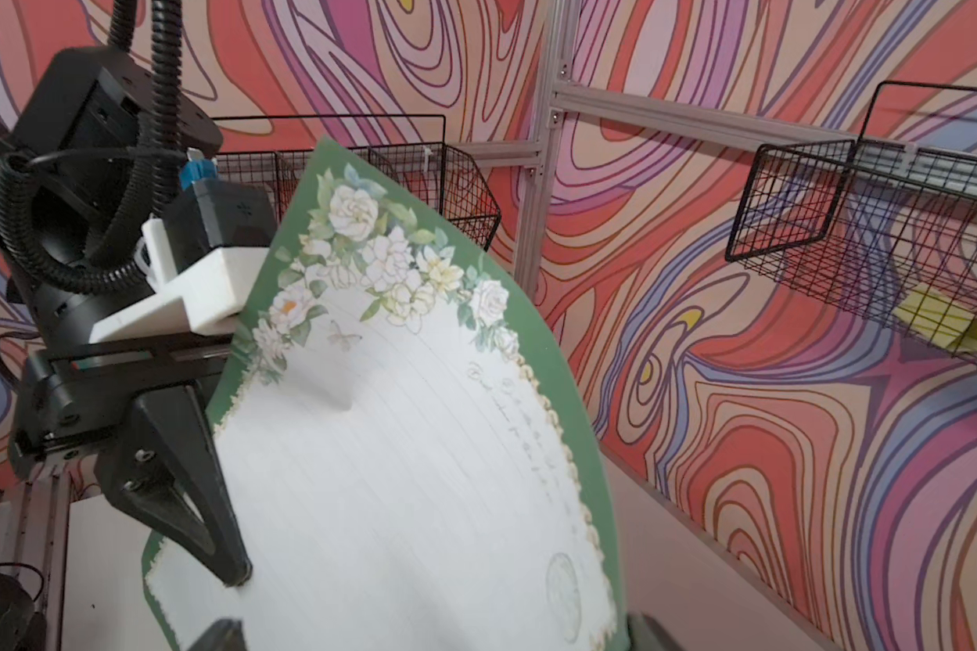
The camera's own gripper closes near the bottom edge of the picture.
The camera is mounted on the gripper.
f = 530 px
The sideways correction needed to align the end effector with the green-bordered stationery paper sheet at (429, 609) is 4 millimeters left.
